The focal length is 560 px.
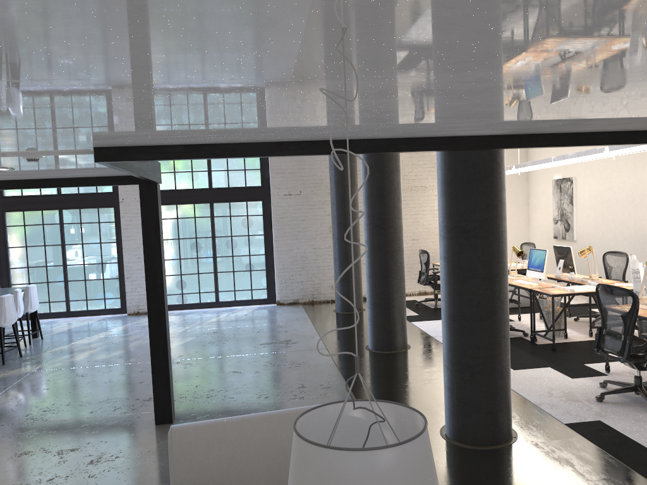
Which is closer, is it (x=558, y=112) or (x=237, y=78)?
(x=237, y=78)

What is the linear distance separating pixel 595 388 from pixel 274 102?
16.0 ft

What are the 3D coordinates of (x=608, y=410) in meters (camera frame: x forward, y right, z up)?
(4.96, 2.52, -1.41)

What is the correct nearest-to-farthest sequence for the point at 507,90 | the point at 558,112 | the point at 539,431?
the point at 507,90
the point at 558,112
the point at 539,431

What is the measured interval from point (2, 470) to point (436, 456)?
10.9ft

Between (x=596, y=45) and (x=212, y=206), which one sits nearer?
(x=596, y=45)

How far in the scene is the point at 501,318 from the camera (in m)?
4.31

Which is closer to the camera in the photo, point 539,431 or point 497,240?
point 497,240

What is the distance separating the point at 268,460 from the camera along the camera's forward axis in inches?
113

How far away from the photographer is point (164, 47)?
1405 millimetres

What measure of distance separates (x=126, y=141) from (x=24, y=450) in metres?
3.16

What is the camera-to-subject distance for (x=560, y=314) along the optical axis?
726cm

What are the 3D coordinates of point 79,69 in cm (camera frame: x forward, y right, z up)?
(157, -68, 51)

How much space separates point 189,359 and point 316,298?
182 inches

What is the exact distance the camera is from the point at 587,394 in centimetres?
539

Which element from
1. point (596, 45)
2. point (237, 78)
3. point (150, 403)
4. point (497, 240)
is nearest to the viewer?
point (596, 45)

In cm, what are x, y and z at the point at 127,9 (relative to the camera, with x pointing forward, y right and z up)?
(115, -40, 49)

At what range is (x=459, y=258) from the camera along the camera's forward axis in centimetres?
429

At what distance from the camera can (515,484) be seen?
3.73 meters

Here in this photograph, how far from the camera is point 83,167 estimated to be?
416cm

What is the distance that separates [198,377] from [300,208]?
5.67 metres

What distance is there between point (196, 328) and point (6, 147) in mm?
6954

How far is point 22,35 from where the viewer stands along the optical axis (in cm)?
127
